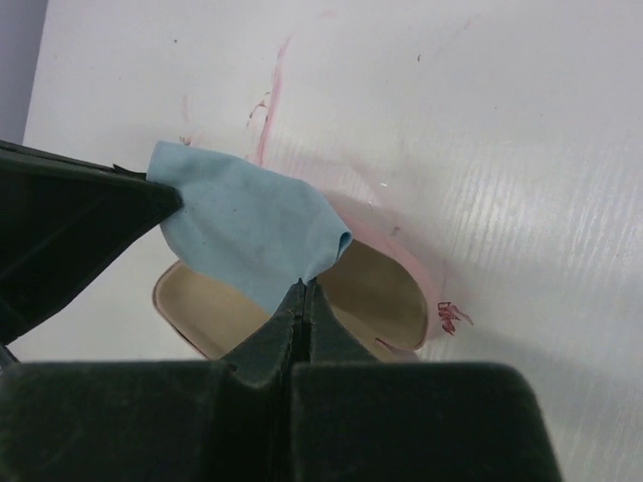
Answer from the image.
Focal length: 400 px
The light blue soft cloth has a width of 60 mm.
